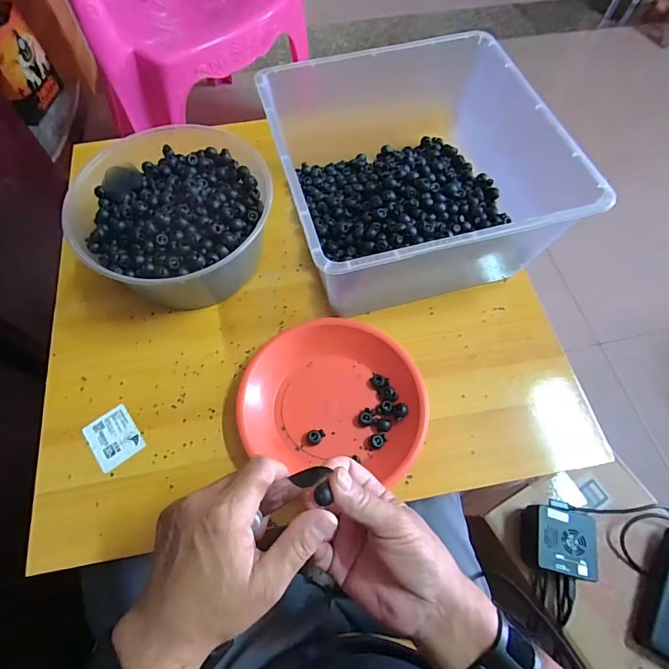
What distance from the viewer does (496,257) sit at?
1.635ft

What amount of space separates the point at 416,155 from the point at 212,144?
10.87 inches

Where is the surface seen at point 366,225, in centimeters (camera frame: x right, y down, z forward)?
(3.9, -13.6, 50.9)

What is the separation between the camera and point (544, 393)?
18.00 inches

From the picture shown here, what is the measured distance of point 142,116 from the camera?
899 mm

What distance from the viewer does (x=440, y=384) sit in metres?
0.464

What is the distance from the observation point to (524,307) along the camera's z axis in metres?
0.508

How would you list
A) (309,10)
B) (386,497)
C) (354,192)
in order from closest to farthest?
(386,497)
(354,192)
(309,10)

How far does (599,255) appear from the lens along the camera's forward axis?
1922 mm

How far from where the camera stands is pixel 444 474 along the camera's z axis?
1.408 feet

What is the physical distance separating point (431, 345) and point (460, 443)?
11.6cm

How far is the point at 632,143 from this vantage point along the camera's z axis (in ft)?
5.267

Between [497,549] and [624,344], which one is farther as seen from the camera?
[624,344]

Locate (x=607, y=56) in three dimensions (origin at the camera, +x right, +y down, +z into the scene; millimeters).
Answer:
(995, -1014, 1544)

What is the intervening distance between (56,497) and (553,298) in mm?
1135

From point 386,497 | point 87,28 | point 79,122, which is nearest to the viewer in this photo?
point 386,497

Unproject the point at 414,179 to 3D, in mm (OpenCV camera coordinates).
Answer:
(100, -195, 518)

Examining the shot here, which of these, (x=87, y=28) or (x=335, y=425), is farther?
(x=87, y=28)

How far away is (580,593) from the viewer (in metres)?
0.534

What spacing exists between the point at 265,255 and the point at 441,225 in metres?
0.224

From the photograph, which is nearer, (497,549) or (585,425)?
(585,425)

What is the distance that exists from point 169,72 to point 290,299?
683mm

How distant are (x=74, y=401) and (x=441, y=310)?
44.2 cm
